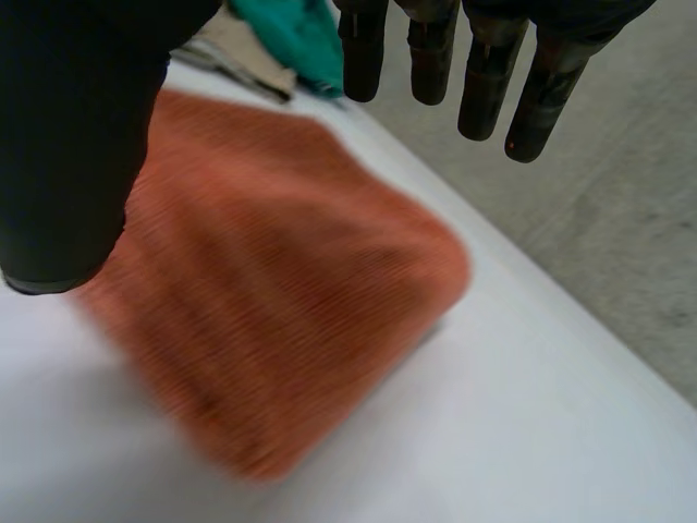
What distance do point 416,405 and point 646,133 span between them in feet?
1.901

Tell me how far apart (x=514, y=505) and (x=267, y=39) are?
58.7cm

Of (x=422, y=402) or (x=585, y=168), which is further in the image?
(x=585, y=168)

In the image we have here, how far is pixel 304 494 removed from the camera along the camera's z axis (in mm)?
150

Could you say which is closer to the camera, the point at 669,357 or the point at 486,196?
the point at 669,357

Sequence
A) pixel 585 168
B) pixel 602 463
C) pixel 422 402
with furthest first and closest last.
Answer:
1. pixel 585 168
2. pixel 602 463
3. pixel 422 402

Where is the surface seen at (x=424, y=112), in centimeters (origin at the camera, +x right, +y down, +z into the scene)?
(15.0, -27.4, 80.8)

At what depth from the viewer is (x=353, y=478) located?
6.50 inches

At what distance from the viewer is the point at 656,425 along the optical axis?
39.9cm

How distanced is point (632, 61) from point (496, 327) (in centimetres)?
49.4

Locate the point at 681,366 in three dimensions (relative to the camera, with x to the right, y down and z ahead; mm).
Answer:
(441, 143, 557)

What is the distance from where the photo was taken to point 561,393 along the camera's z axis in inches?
12.97

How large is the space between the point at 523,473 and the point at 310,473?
131 mm

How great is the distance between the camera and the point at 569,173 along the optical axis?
647 mm

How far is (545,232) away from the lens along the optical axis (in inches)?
26.29

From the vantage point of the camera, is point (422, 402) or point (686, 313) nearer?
point (422, 402)

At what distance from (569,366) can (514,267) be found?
204 mm

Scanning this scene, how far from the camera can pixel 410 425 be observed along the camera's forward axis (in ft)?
0.677

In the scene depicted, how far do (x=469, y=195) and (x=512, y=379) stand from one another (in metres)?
0.498

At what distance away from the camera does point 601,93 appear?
61.9 centimetres

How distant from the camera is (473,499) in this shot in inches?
7.54

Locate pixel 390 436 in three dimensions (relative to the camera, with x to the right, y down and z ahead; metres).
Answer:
(0.021, 0.081, 0.193)

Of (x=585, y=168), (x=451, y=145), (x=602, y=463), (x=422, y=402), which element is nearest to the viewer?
(x=422, y=402)
